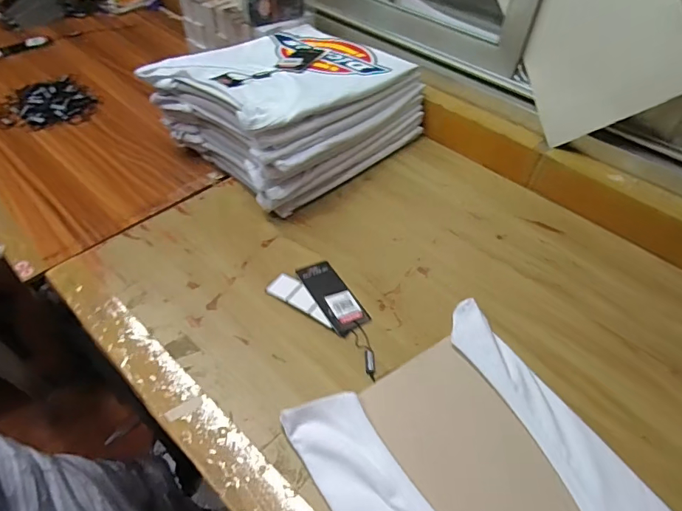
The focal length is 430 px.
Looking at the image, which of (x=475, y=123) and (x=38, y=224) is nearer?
(x=38, y=224)

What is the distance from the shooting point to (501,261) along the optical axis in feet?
1.959

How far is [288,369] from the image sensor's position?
0.475 metres

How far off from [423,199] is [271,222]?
234 mm

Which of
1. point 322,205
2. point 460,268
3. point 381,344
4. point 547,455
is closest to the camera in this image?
point 547,455

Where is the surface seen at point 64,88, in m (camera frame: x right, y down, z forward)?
(-0.535, -0.322, 0.839)

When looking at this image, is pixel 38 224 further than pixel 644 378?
Yes

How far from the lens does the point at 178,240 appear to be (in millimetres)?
589

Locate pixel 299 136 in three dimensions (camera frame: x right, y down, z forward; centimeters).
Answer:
(-5.5, -15.7, 57.0)

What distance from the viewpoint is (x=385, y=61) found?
71.0cm

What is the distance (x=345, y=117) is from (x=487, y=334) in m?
0.356

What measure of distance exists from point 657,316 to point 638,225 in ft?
0.473

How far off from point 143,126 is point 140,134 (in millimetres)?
21

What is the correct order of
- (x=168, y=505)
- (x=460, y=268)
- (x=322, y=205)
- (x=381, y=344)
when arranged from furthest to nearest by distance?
(x=168, y=505), (x=322, y=205), (x=460, y=268), (x=381, y=344)

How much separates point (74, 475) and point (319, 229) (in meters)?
0.664

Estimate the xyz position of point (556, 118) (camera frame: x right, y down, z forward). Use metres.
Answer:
(0.330, -0.210, 0.664)

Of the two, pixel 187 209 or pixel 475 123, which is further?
pixel 475 123

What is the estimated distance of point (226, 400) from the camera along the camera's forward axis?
0.446 metres

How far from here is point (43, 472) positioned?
71.0 centimetres

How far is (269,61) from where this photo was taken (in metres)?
0.707

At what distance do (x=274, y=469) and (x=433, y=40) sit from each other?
2.406 feet

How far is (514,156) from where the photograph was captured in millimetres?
694

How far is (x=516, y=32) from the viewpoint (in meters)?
0.665
